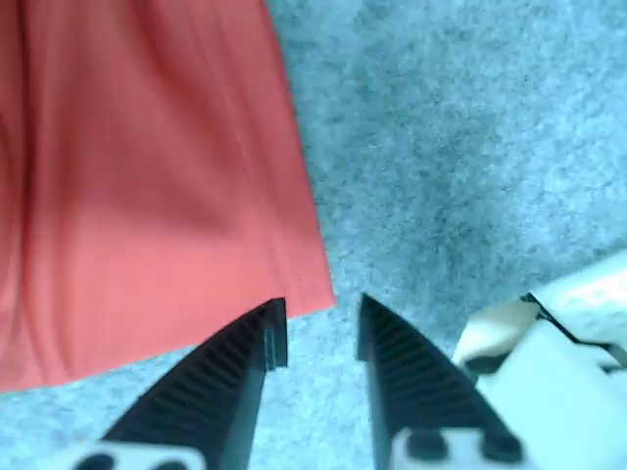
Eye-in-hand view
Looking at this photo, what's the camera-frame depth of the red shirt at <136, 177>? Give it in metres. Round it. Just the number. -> 0.13
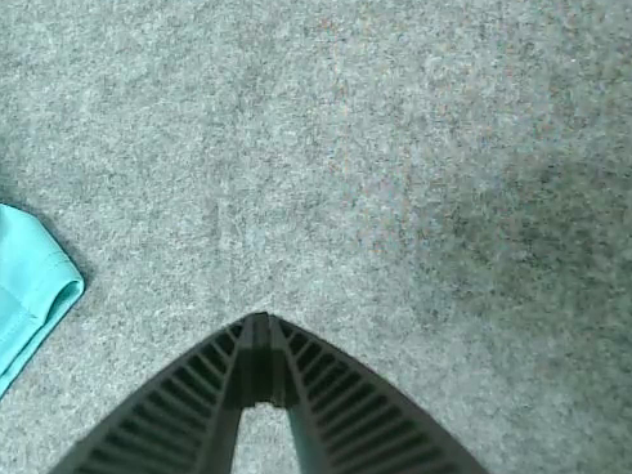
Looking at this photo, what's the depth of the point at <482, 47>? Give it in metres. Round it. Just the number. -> 0.24
